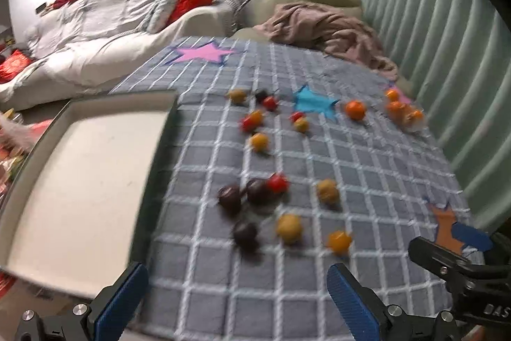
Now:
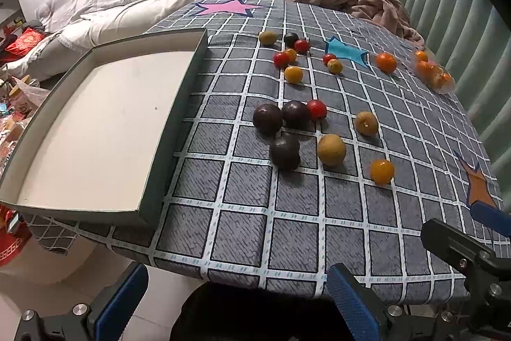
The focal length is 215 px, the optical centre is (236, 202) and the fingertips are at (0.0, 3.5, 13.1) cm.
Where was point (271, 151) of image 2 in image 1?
[233, 232]
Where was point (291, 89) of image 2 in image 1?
[257, 158]
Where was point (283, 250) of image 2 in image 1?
[244, 322]
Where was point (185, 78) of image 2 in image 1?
[155, 155]
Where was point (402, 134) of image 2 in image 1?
[365, 193]
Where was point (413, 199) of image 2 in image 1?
[373, 260]
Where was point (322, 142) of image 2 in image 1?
[280, 222]
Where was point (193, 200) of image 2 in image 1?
[166, 280]
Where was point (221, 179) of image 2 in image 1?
[189, 262]
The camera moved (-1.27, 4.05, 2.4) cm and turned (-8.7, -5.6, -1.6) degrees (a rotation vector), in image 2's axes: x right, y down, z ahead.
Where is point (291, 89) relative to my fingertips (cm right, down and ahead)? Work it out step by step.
Match in image 1: (257, 158)
Lens distortion: too large to triangulate
Depth by eye ~ 21.7 cm
Right of the camera ~ 6.3 cm
Down from the camera ~ -12.9 cm
From the fingertips = (right, down, depth) - fingertips = (6.3, -12.9, 21.7) - (0.0, 3.5, 13.1) = (6.3, -16.4, 8.6) cm
Between the fingers? no
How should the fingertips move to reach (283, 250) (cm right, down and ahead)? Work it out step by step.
Match in image 1: (244, 322)
Lens distortion: too large to triangulate
Depth by eye ~ 14.2 cm
Right of the camera ~ 3.2 cm
Down from the camera ~ 3.3 cm
From the fingertips = (right, down, depth) - fingertips = (3.2, 3.3, 14.2) - (0.0, 3.5, 13.1) = (3.2, -0.2, 1.1) cm
Between the fingers? maybe
